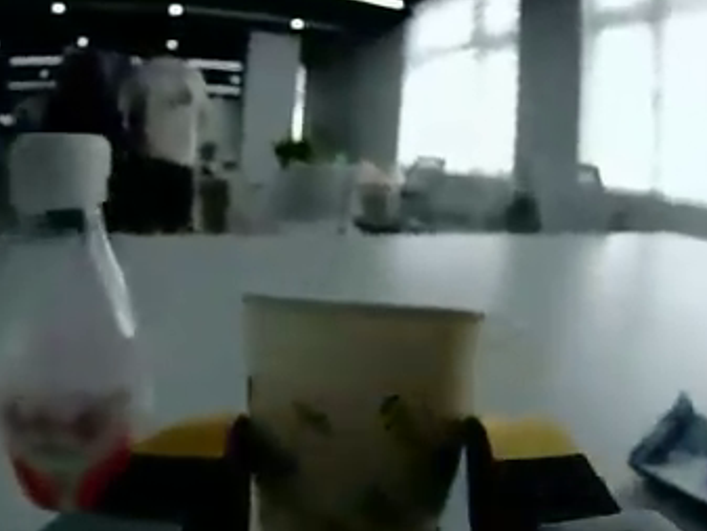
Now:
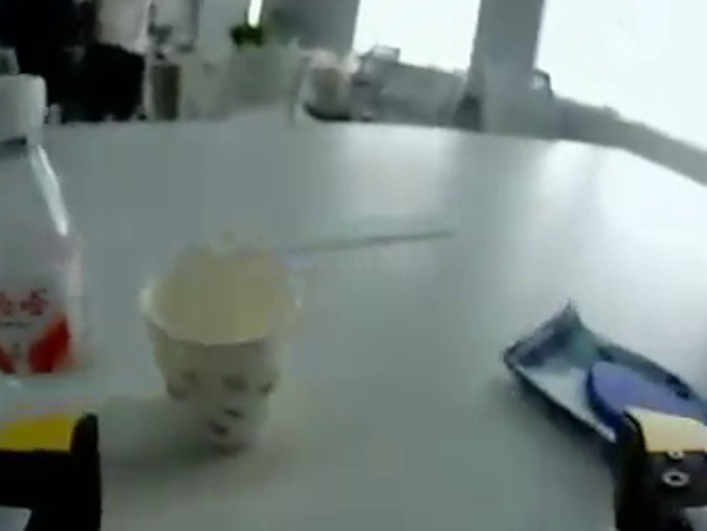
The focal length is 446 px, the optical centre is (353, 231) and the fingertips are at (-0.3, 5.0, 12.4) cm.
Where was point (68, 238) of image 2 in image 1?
[132, 342]
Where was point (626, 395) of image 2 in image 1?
out of view
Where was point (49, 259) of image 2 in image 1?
[107, 368]
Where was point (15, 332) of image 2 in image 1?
[59, 458]
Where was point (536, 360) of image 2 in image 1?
[660, 457]
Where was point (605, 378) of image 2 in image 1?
out of view
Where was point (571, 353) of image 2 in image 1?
[690, 443]
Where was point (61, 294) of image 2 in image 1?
[122, 416]
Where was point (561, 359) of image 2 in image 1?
[682, 452]
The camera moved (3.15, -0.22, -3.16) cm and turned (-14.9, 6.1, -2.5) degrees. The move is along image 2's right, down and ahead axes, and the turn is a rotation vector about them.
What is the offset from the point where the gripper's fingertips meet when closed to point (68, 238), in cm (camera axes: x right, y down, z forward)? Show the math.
In image 1: (132, 342)
Lens distortion: too large to triangulate
Depth: about 14.7 cm
Right of the camera: about -11.0 cm
Down from the camera: about 0.3 cm
Offset = (right, down, depth) - fingertips = (-11.0, 0.3, 14.7) - (-0.3, 5.0, 12.4) = (-10.7, -4.7, 2.3) cm
Would closing now pinch that exact spot? no
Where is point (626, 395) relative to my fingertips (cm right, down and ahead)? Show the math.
In image 1: out of view, so can't triangulate
Depth: about 25.1 cm
Right of the camera: about 18.8 cm
Down from the camera: about 11.3 cm
Offset = (right, down, depth) - fingertips = (18.8, 11.3, 25.1) - (-0.3, 5.0, 12.4) = (19.1, 6.3, 12.7) cm
Would closing now pinch that exact spot? no
